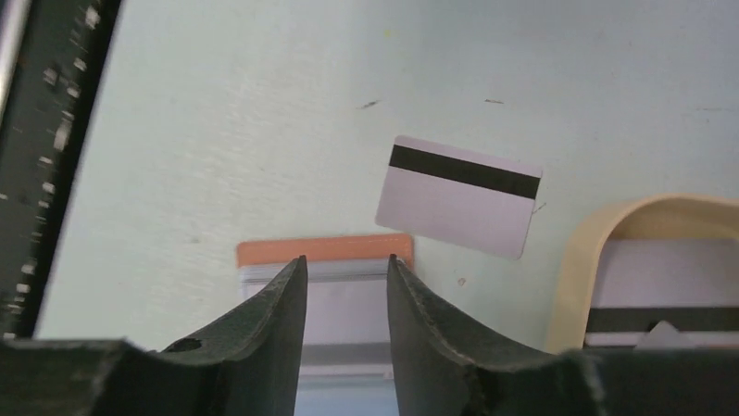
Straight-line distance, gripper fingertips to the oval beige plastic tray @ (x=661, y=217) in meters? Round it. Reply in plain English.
The Euclidean distance from the gripper fingertips to the oval beige plastic tray is 0.19 m.
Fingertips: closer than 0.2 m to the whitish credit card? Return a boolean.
true
